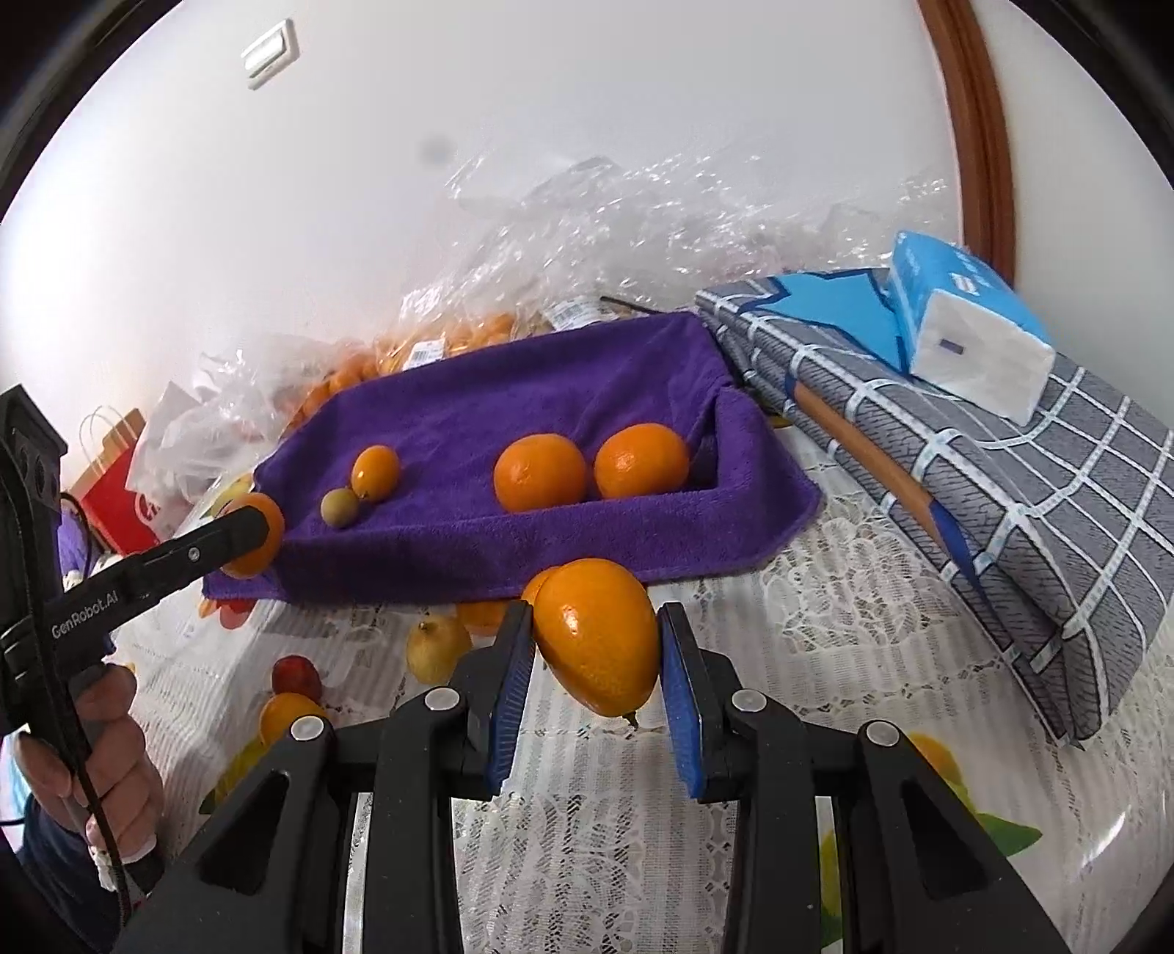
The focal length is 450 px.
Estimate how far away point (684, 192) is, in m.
0.363
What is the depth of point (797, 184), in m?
0.355
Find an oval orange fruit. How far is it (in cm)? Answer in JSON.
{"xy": [596, 637], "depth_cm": 9.9}
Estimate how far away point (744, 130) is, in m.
0.329
